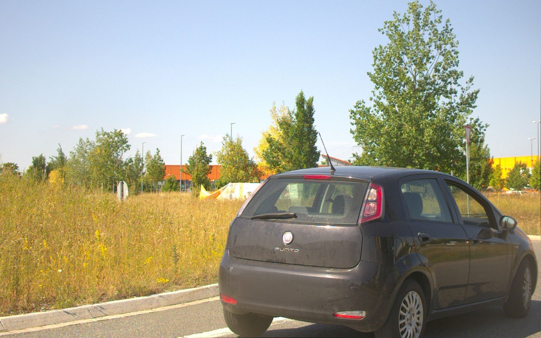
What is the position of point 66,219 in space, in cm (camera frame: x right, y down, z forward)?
(-310, 82, 1486)

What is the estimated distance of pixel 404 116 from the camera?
51780 millimetres

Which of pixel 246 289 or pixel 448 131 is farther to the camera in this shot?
pixel 448 131

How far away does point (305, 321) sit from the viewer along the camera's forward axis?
6970 mm

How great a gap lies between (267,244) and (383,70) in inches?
1713

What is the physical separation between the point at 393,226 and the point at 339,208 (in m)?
0.50

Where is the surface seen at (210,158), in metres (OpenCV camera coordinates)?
(-4.68, -0.57, 77.79)

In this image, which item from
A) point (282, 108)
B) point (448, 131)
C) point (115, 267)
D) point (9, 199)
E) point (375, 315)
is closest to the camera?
point (375, 315)

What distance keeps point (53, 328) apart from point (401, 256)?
338 cm

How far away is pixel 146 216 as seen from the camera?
638 inches

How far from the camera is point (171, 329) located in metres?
8.87

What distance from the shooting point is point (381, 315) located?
22.9 ft

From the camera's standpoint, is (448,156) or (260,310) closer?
(260,310)

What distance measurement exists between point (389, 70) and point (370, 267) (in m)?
44.0

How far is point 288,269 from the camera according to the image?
7141 mm

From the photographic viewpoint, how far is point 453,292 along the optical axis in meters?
7.82

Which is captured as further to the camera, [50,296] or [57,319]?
[50,296]

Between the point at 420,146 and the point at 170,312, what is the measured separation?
39252 millimetres

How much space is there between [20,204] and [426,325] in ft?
28.2

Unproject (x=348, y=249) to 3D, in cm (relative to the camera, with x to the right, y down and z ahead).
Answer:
(57, 60, 697)

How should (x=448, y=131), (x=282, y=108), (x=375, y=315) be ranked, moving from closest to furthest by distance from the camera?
(x=375, y=315)
(x=448, y=131)
(x=282, y=108)

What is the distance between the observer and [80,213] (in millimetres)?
14754

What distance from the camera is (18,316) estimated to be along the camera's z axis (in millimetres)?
9086
